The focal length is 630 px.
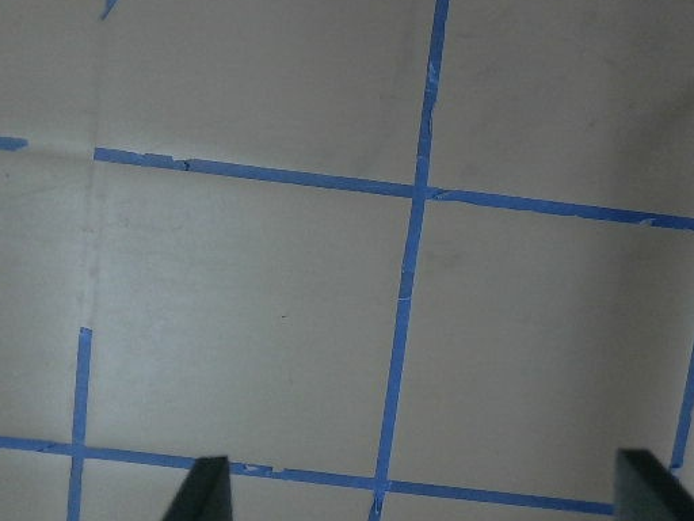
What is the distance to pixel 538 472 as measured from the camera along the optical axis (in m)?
0.512

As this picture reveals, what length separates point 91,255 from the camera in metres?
0.497

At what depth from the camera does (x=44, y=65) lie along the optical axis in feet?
1.563

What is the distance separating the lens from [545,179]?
1.567 feet

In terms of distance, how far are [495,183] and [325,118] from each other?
0.139 m

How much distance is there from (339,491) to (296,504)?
3.7 cm

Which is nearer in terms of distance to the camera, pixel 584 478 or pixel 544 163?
pixel 544 163

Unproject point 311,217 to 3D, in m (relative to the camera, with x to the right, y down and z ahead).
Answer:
(-0.028, -0.033, 0.487)

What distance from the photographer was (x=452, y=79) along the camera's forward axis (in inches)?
18.45

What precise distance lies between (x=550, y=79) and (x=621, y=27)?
0.211ft

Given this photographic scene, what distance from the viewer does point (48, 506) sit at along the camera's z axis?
529 mm

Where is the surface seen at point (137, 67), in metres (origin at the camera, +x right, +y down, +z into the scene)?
(-0.157, -0.145, 0.475)

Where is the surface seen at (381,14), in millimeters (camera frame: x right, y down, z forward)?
(26, -183, 463)

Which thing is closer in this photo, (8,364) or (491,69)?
(491,69)

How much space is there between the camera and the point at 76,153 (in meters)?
0.486

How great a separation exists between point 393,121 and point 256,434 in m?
0.271

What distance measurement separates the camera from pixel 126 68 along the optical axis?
0.475 meters

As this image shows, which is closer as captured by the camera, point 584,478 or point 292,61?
point 292,61

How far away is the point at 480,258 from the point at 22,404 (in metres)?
0.382

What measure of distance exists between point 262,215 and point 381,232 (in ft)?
0.305

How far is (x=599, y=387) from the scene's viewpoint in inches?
19.70
